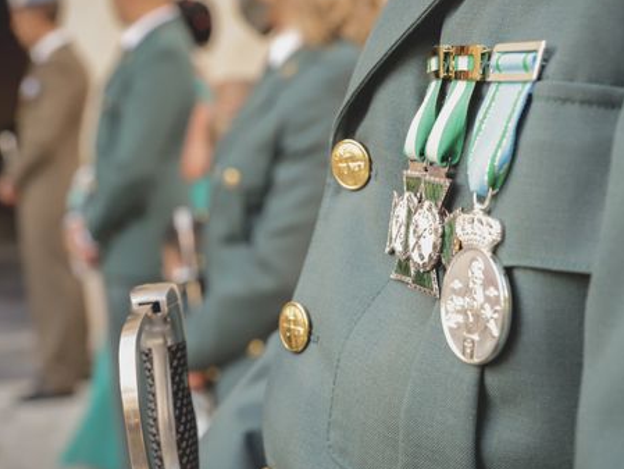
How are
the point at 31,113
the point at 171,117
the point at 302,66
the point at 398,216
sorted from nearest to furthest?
the point at 398,216 → the point at 302,66 → the point at 171,117 → the point at 31,113

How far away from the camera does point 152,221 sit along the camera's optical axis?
3.05 metres

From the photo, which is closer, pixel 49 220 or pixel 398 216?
pixel 398 216

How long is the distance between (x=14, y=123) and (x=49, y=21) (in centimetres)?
871

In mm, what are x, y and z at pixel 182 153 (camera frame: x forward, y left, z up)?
(3062, 404, 252)

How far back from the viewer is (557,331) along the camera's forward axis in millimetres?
645

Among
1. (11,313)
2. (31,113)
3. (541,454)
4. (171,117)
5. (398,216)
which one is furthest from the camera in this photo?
(11,313)

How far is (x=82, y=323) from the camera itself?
4642 millimetres

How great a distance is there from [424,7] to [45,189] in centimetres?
385

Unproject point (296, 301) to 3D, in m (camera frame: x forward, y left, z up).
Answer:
(0.89, 0.01, -0.06)

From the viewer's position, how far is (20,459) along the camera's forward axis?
370 centimetres

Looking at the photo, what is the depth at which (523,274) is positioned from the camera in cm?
66

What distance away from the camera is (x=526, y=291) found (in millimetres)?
653

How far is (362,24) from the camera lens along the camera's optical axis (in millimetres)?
2058

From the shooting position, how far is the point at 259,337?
6.85 ft

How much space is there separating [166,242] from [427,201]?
2.37 metres

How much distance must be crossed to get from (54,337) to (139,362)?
12.9 ft

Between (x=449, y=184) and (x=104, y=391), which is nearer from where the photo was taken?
(x=449, y=184)

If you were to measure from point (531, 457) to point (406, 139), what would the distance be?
0.87 ft

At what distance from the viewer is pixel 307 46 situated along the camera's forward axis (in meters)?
2.03

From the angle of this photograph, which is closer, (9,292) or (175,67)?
(175,67)

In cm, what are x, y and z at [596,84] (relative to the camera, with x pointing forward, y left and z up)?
(64, -18, 10)

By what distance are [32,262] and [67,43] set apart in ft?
3.36
